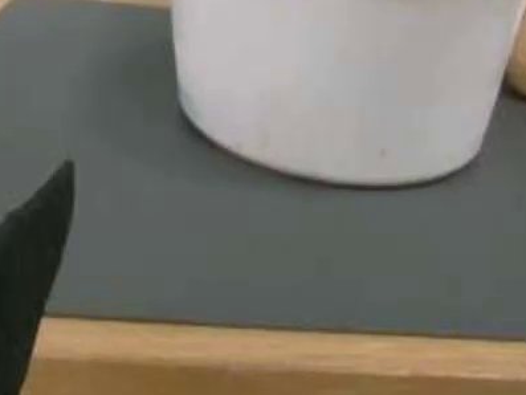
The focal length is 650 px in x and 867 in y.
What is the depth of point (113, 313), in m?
0.249
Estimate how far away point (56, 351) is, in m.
0.236
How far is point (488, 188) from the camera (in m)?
0.363
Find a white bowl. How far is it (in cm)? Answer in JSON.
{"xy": [345, 31], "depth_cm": 30.2}
